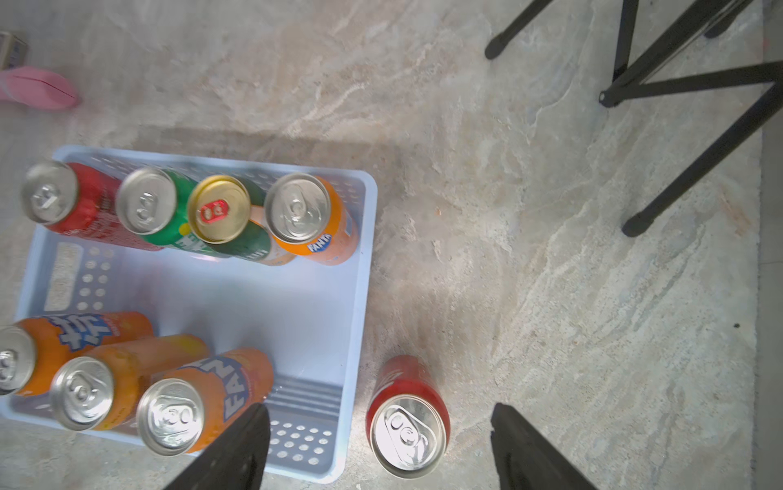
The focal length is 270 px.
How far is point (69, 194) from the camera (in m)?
0.243
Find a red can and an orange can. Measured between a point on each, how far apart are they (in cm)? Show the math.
Red can: pixel (409, 426), depth ≈ 19.9 cm
Orange can: pixel (191, 405), depth ≈ 21.4 cm
Difference in the image plane ≈ 16.8 cm
Depth difference = 21.4 - 19.9 = 1.5 cm
Distance = √(difference in the image plane² + depth difference²) = √(16.8² + 1.5²) = 16.9 cm
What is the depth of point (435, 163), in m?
0.333
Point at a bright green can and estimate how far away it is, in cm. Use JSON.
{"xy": [153, 192], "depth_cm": 23.6}
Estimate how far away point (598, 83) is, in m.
0.323
